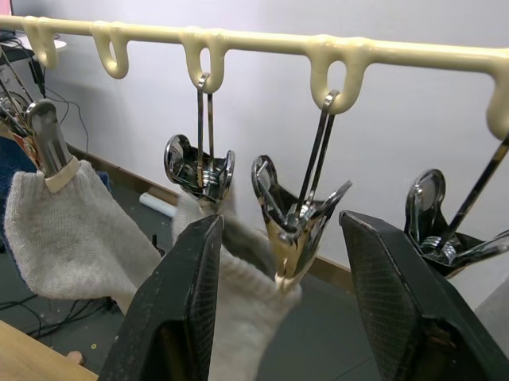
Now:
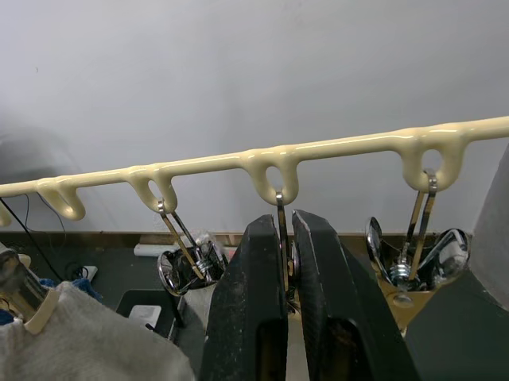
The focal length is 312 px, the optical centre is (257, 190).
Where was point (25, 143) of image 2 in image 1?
[83, 55]
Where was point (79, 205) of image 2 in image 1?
moved
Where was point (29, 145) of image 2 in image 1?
[86, 59]
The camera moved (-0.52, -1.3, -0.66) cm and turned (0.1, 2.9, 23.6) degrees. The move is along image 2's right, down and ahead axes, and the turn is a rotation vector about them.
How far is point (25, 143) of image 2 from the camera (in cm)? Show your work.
In image 1: (83, 55)
Lens distortion: too large to triangulate
Depth by eye: about 91.0 cm
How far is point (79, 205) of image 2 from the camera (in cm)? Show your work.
In image 1: it moved, so can't triangulate
Depth by eye: about 13.4 cm
